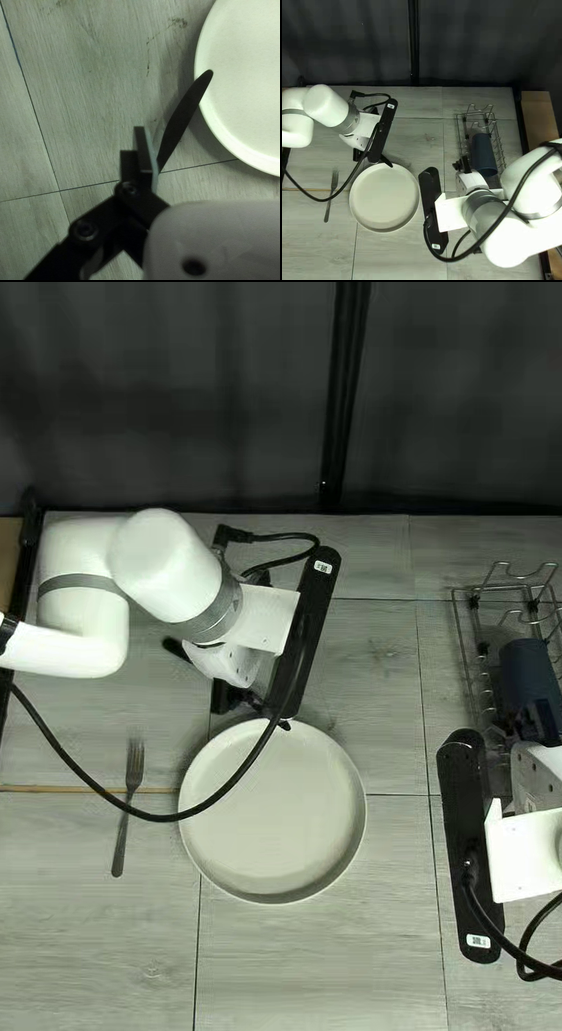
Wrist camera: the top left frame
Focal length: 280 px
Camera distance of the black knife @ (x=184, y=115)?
around 33.0 cm
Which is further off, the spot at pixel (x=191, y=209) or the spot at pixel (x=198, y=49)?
the spot at pixel (x=198, y=49)
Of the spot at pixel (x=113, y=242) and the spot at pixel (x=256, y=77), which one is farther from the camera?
the spot at pixel (x=256, y=77)
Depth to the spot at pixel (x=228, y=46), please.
around 32.5 cm
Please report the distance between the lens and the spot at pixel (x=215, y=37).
around 32.2 cm
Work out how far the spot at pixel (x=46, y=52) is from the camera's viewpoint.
around 35.1 cm
